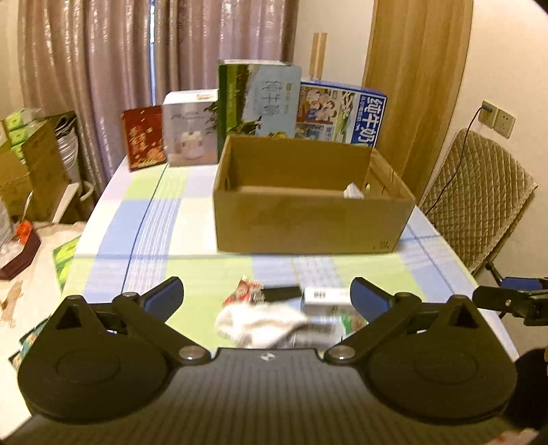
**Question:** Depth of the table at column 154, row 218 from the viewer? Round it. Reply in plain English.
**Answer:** The camera is 0.49 metres from the table at column 154, row 218.

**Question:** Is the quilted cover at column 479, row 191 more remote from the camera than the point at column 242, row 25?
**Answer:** no

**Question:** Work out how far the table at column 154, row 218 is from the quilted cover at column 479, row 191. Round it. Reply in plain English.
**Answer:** ~1.04 metres

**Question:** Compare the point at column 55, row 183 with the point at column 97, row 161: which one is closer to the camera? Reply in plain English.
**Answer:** Looks like the point at column 55, row 183.

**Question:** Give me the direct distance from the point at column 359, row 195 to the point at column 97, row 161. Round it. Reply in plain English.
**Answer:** About 1.60 metres.

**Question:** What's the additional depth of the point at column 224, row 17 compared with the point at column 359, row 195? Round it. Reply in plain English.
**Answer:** About 0.54 metres further away.

